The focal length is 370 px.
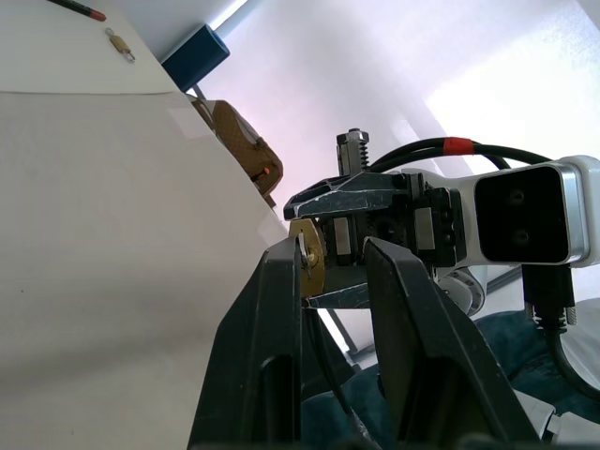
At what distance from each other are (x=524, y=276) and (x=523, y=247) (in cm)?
2.0

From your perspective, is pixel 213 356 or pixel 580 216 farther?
pixel 580 216

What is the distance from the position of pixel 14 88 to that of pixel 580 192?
429 millimetres

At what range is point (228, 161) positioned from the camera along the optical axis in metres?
0.68

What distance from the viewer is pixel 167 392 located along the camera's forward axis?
0.922 feet

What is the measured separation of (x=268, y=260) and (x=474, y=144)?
0.15 metres

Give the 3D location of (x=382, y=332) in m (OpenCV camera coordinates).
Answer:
(0.018, 0.023, 0.082)

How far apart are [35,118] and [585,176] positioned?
0.41 metres

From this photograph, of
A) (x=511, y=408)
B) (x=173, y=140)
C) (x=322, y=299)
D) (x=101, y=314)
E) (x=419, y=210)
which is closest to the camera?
(x=511, y=408)

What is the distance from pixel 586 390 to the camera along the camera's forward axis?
0.616ft

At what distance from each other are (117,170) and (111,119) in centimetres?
8.5

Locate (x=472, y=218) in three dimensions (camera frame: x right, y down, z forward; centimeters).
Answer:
(8.1, -0.4, 17.4)

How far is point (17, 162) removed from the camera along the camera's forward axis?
0.29 m

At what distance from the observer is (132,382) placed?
261 millimetres

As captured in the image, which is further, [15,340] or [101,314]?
[101,314]

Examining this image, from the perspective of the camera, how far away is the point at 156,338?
0.990 feet

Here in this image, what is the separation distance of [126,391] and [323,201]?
0.22m

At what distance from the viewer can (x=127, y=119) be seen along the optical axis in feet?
1.53

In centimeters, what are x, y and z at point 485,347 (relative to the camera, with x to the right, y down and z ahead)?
(3.2, 2.1, 6.4)

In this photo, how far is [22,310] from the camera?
0.741 ft

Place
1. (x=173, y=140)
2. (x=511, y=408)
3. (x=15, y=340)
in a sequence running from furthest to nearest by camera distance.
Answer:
(x=173, y=140)
(x=15, y=340)
(x=511, y=408)

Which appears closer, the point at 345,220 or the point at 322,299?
the point at 322,299

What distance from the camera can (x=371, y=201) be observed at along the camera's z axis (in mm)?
156
